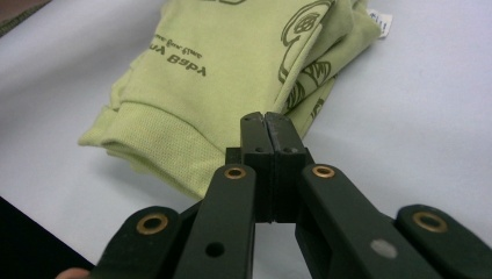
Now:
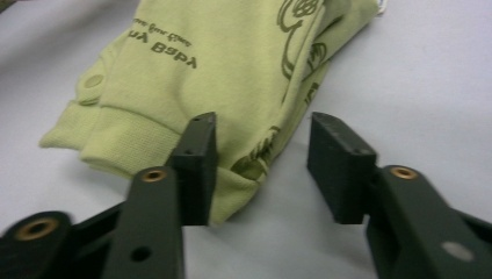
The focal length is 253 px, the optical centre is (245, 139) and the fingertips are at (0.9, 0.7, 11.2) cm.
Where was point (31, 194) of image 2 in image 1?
[65, 186]
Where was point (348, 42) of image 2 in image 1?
[351, 62]
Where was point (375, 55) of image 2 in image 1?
[376, 75]
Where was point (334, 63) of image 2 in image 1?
[339, 81]
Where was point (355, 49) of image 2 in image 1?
[358, 69]
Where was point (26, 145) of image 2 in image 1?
[64, 146]
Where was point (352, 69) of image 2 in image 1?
[354, 87]
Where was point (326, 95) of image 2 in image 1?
[330, 111]
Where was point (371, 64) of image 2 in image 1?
[372, 84]
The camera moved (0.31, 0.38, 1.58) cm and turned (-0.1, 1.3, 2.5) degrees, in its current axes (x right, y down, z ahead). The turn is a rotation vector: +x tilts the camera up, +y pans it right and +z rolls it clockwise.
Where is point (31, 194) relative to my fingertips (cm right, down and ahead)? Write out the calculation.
Match in image 1: (65, 186)
Lens distortion: small
With the camera's turn undone = (65, 186) rotated by (0.1, -1.3, -2.5) degrees = (59, 194)
Parallax in x = 59 - 31 = 28 px
Pixels from centre = 59 - 245 = -186 px
Depth = (focal length * move right - pixels from centre * move ahead) / parallax = (253 * 0.31 - (-186) * 1.58) / 28 = (78.43 - (-293.88)) / 28 = 372.31 / 28 = 13.3 cm
Right of the camera ~ -11.4 cm
Down from the camera ~ 2.9 cm
From the fingertips = (right, down, depth) - fingertips = (-11.4, 2.9, 13.3) - (0.9, 0.7, 11.2) = (-12.3, 2.2, 2.1) cm
If I closed now, would that point be between the fingertips? no
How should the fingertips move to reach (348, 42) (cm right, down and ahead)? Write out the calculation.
Match in image 1: (351, 62)
Lens distortion: small
With the camera's turn undone = (351, 62) rotated by (0.1, -1.3, -2.5) degrees = (341, 58)
Parallax in y = 58 - 42 = 16 px
Pixels from centre = 58 - 139 = -81 px
Depth = (focal length * move down - pixels from centre * move ahead) / parallax = (253 * 0.38 - (-81) * 1.58) / 16 = (96.14 - (-127.98)) / 16 = 224.12 / 16 = 14.0 cm
Right of the camera = (x - centre x) * depth / focal length = (348 - 245) * 14.0 / 253 = 5.7 cm
Down from the camera = (y - centre y) * depth / focal length = (42 - 139) * 14.0 / 253 = -5.4 cm
From the fingertips = (right, down, depth) - fingertips = (5.7, -5.4, 14.0) - (0.9, 0.7, 11.2) = (4.8, -6.1, 2.8) cm
If I closed now, would that point be between the fingertips? no
